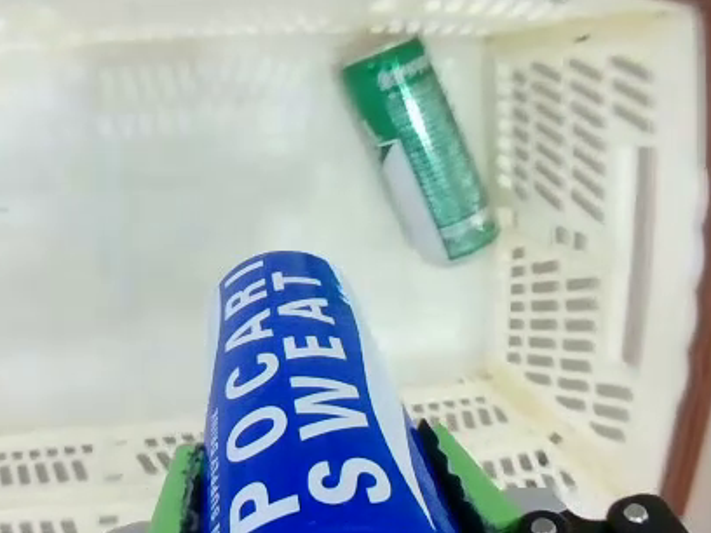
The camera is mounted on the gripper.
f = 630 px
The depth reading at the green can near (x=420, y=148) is 0.346 m.
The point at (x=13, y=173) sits 0.331 m from the camera.
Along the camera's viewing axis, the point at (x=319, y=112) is 0.374 m out.
